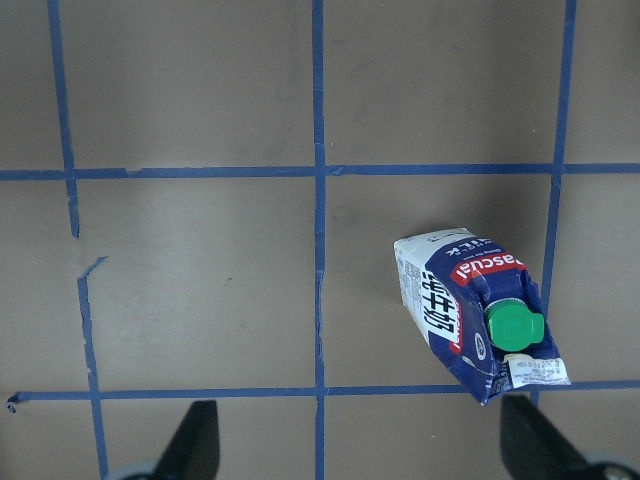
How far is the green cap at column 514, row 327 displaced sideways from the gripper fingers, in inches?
4.3 in right

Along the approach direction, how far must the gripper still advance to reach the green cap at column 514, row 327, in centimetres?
about 13.2 cm

